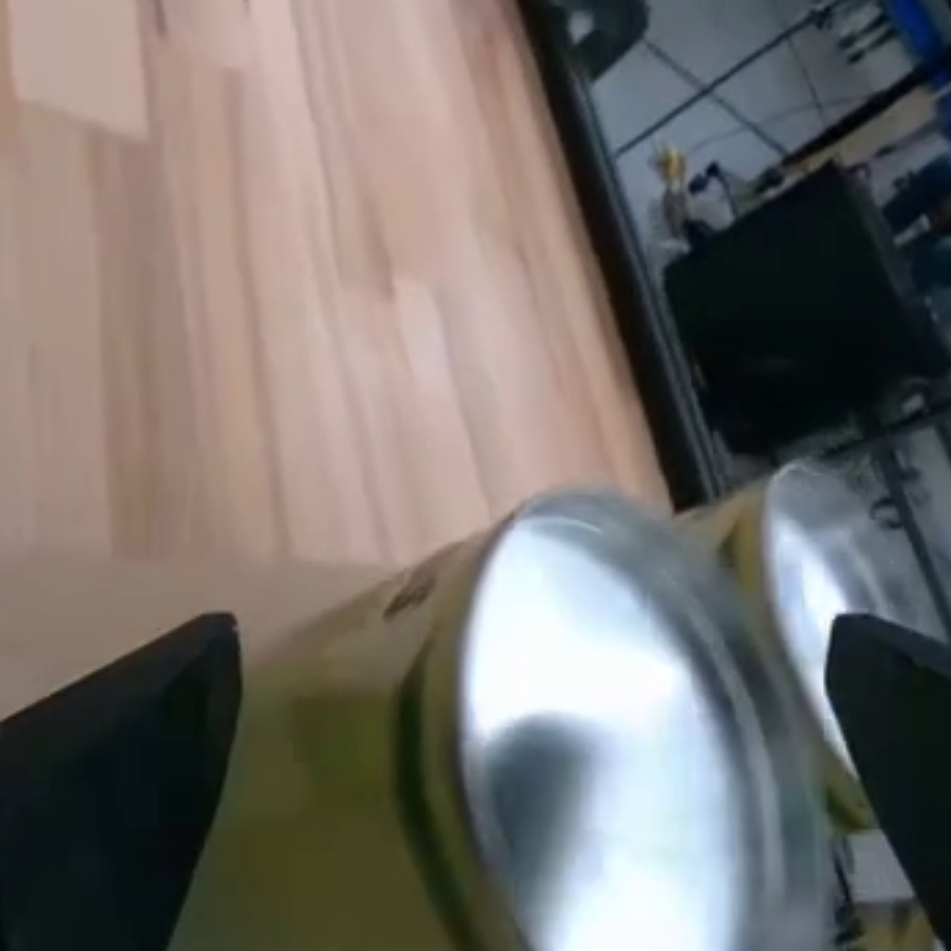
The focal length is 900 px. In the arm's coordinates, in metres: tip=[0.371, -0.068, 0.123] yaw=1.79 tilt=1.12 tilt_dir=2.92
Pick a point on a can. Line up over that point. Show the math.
Can: at (521, 805)
Where the gripper would land: (551, 643)
Offset right in the image ≈ -0.007 m
Offset up in the image ≈ -0.021 m
Image right, in the arm's axes = (cos(yaw), sin(yaw)) = (cos(1.79), sin(1.79)) = (-0.217, 0.976)
Image up, in the arm's axes = (-sin(yaw), cos(yaw)) = (-0.976, -0.217)
Move = offset right × image right + offset up × image up = -0.007 × (-0.217, 0.976) + (-0.021) × (-0.976, -0.217) = (0.022, -0.002) m
New position = tip + move = (0.371, -0.068) + (0.022, -0.002) = (0.393, -0.070) m
Length of the move = √(0.022² + (-0.002)²) = 0.022 m
Lined up before moving (within 0.02 m)? 0.022 ≥ 0.02, so no
